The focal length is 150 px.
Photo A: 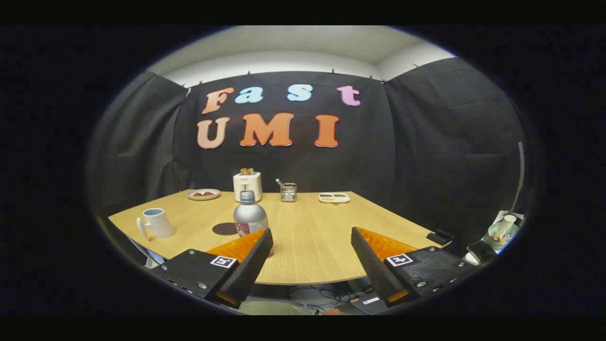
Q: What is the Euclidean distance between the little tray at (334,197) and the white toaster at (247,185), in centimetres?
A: 44.6
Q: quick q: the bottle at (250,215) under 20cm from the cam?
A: no
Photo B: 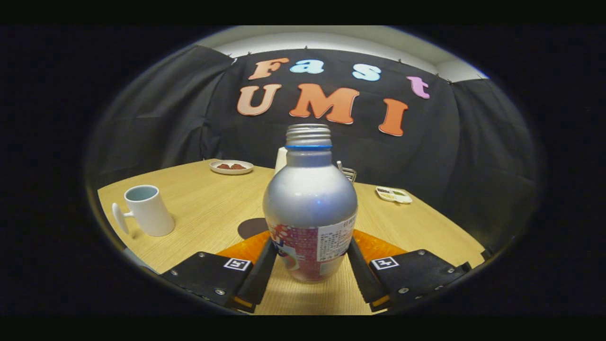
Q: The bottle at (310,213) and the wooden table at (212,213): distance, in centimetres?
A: 31.2
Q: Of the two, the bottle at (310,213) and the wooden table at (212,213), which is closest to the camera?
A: bottle
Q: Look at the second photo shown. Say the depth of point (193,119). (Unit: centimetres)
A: 80.0
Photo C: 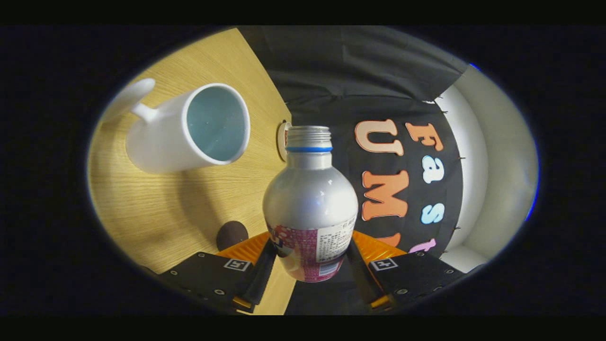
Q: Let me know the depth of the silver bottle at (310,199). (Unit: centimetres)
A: 8.8
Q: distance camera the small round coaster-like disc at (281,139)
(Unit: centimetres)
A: 61.5
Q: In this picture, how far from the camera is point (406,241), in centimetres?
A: 67.9
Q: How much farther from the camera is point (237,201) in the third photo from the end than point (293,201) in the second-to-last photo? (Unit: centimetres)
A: 65.9
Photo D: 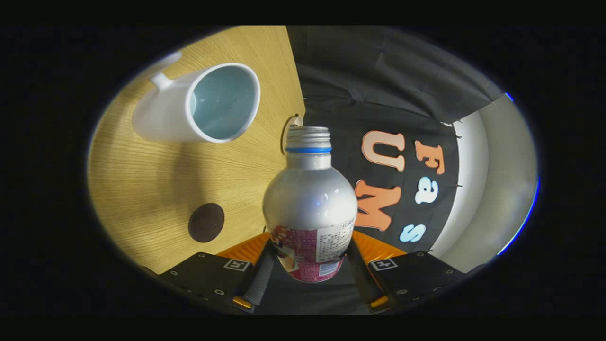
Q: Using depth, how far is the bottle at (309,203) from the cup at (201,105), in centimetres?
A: 17.7
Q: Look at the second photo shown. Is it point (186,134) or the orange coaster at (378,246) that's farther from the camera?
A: point (186,134)
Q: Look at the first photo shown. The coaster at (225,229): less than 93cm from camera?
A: yes
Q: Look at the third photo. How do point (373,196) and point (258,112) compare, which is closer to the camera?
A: point (258,112)
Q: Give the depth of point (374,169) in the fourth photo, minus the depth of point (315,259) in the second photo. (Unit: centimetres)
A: 72.9
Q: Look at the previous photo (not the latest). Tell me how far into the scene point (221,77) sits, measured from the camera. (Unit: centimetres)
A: 19.6
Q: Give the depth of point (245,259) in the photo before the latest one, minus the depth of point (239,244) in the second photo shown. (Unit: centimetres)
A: -2.2
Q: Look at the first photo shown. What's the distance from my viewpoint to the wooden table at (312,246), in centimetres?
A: 34.6
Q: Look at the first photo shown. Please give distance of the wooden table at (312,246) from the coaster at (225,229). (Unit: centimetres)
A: 28.8
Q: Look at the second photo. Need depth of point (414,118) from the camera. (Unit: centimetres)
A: 65.6
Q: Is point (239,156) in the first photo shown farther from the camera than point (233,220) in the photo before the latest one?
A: yes
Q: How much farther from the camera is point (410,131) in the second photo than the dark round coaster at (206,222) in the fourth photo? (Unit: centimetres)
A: 46.3
